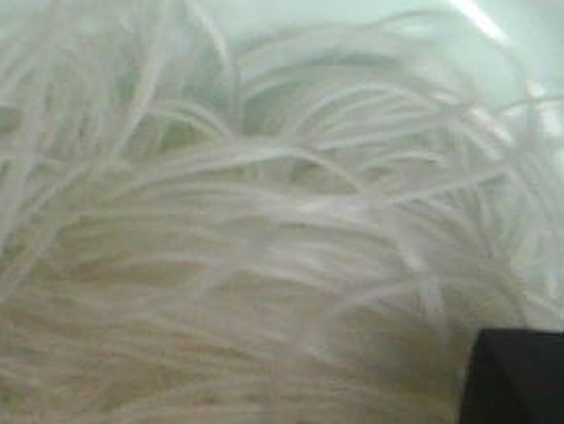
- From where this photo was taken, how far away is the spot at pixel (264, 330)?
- The camera is 15 centimeters from the spot at pixel (264, 330).
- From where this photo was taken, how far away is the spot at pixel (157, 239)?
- The camera is 15 centimeters from the spot at pixel (157, 239).
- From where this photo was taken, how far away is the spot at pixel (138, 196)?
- The camera is 15 centimeters from the spot at pixel (138, 196).
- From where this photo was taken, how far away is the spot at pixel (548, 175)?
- The camera is 17 centimeters from the spot at pixel (548, 175).
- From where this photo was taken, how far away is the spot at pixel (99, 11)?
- The camera is 16 centimeters from the spot at pixel (99, 11).
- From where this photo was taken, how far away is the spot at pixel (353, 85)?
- The camera is 17 centimeters from the spot at pixel (353, 85).
